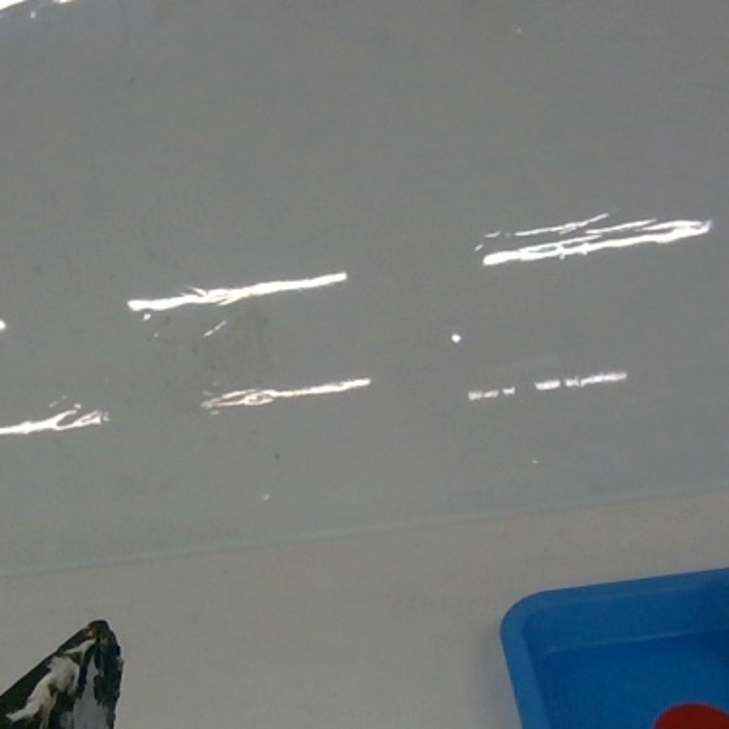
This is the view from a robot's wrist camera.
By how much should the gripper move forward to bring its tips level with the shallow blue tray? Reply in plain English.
The gripper's remaining advance to be level with the shallow blue tray is 27.1 centimetres.
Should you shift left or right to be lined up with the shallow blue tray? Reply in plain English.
The shallow blue tray lies to the gripper's right.
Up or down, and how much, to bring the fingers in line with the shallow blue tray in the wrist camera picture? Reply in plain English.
Measured in the wrist cam image, the shallow blue tray's vertical distance from the end effector's aim line is 26.8 centimetres down.
